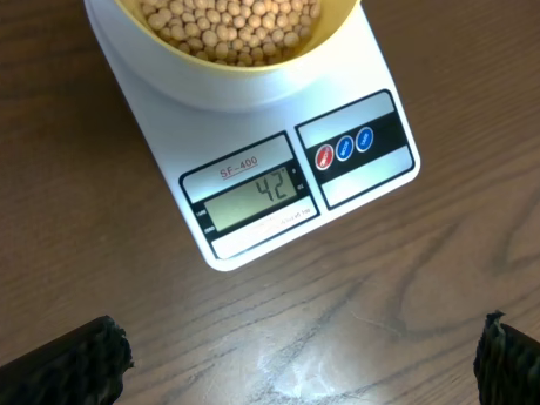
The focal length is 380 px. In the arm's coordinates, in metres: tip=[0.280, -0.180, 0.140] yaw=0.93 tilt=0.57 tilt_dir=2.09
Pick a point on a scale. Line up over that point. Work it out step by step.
Scale: at (274, 167)
Going straight down, the gripper lands at: (244, 278)
Gap right in the image ≈ 0.014 m
Gap up in the image ≈ 0.067 m
Image right, in the arm's axes = (cos(yaw), sin(yaw)) = (cos(0.93), sin(0.93)) = (0.598, 0.802)
Image up, in the arm's axes = (-sin(yaw), cos(yaw)) = (-0.802, 0.598)
Move = gap right * image right + gap up * image up = 0.014 * (0.598, 0.802) + 0.067 * (-0.802, 0.598) = (-0.045, 0.051) m
Goal = tip + move = (0.280, -0.180) + (-0.045, 0.051) = (0.235, -0.129) m
Distance to move = sqrt((-0.045)^2 + 0.051^2) = 0.068 m
Lined up to begin with (within 0.02 m)? 0.068 >= 0.02, so no
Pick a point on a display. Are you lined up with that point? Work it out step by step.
Display: at (269, 190)
Going straight down, the gripper lands at: (244, 278)
Gap right in the image ≈ 0.011 m
Gap up in the image ≈ 0.053 m
Image right, in the arm's axes = (cos(yaw), sin(yaw)) = (cos(0.93), sin(0.93)) = (0.598, 0.802)
Image up, in the arm's axes = (-sin(yaw), cos(yaw)) = (-0.802, 0.598)
Move = gap right * image right + gap up * image up = 0.011 * (0.598, 0.802) + 0.053 * (-0.802, 0.598) = (-0.036, 0.041) m
Goal = tip + move = (0.280, -0.180) + (-0.036, 0.041) = (0.244, -0.139) m
Distance to move = sqrt((-0.036)^2 + 0.041^2) = 0.055 m
Lined up (within 0.02 m)? 0.055 >= 0.02, so no
